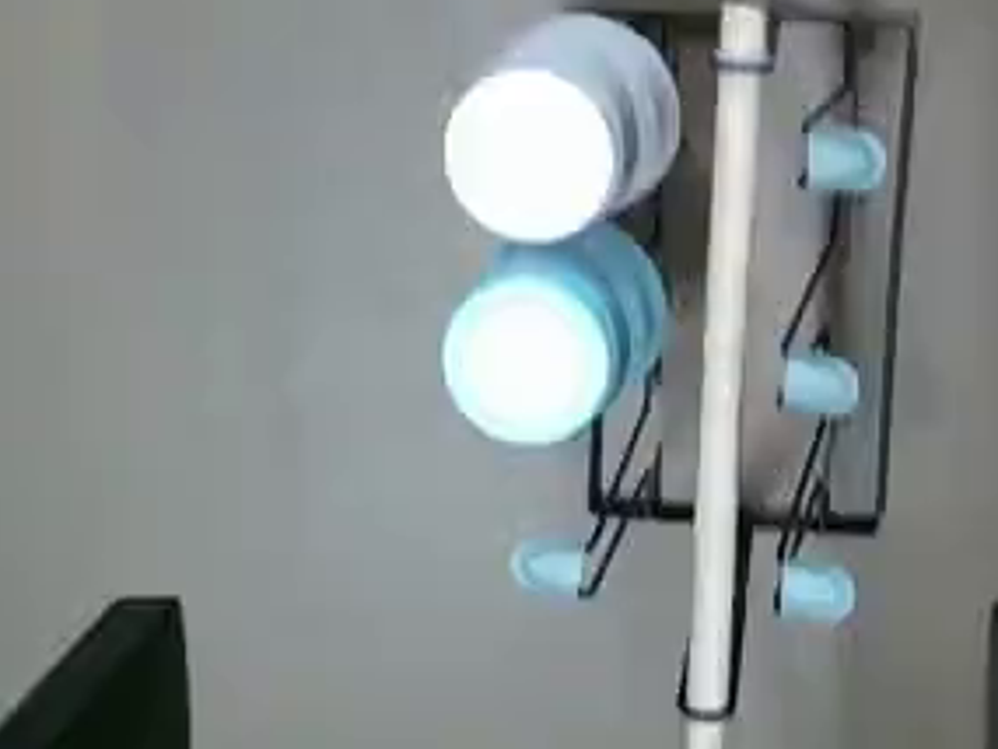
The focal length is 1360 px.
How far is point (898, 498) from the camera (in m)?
0.611
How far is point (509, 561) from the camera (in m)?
0.630
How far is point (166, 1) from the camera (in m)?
0.607
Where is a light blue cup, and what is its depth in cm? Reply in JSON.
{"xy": [565, 320], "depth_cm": 43.6}
